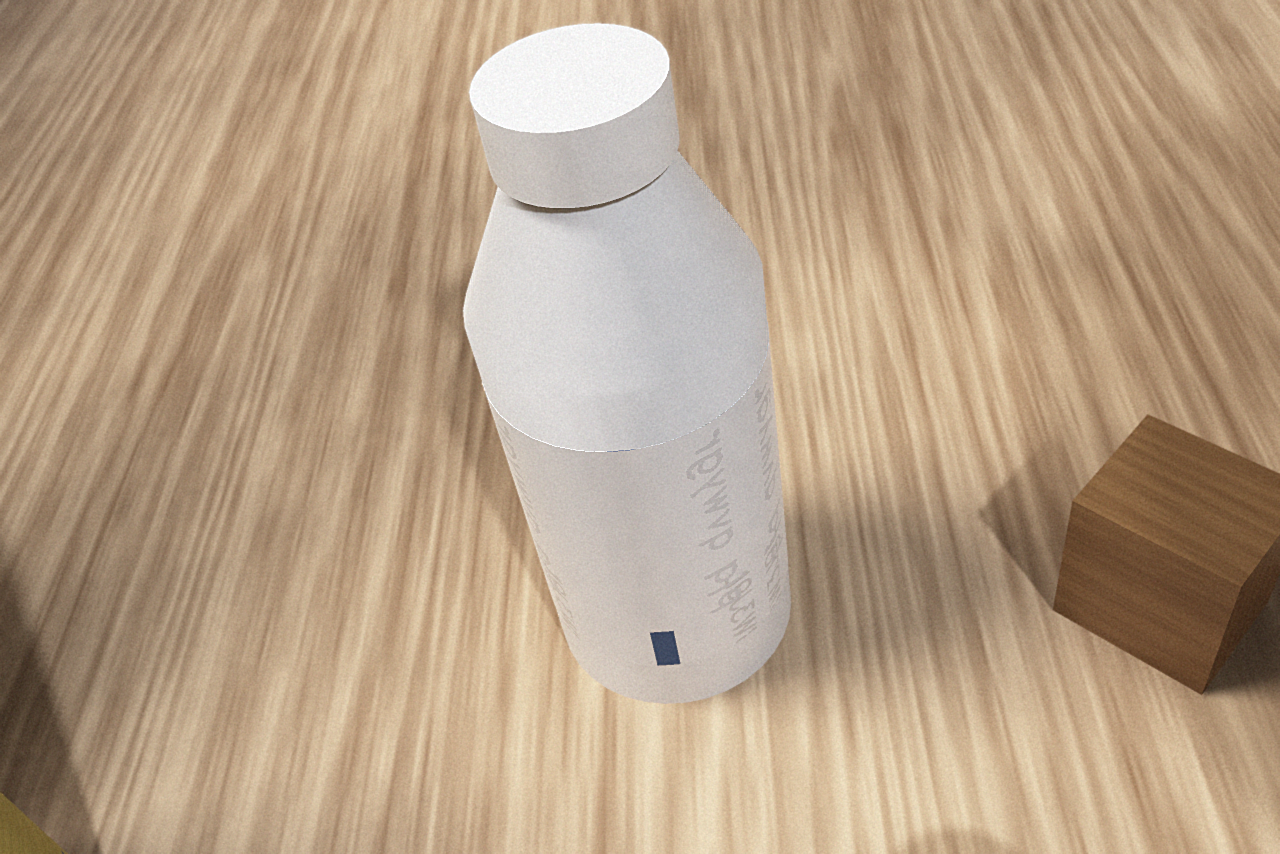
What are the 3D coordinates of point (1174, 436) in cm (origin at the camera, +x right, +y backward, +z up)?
(10.6, -24.2, -0.2)

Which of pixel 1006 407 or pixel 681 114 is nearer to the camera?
pixel 1006 407

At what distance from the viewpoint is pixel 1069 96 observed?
391 millimetres

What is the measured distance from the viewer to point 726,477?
21.5cm

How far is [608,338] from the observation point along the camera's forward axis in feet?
0.619

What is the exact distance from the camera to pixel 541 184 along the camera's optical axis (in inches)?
6.99

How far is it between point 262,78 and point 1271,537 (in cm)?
39.5

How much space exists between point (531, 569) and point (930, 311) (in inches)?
5.13

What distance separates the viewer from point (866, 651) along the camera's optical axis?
0.261 meters

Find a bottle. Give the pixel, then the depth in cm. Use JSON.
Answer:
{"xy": [628, 368], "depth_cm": 19.0}

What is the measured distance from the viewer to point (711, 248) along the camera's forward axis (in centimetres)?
19.3

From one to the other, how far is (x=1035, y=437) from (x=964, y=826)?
10.3cm

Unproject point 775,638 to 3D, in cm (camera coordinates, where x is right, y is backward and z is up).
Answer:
(2.9, -26.2, -4.5)

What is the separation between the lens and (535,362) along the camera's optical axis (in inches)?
7.61

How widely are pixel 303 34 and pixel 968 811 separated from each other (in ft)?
1.324

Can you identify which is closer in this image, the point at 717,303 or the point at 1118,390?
the point at 717,303

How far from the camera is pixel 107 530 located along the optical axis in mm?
317

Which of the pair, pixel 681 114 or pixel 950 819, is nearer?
pixel 950 819
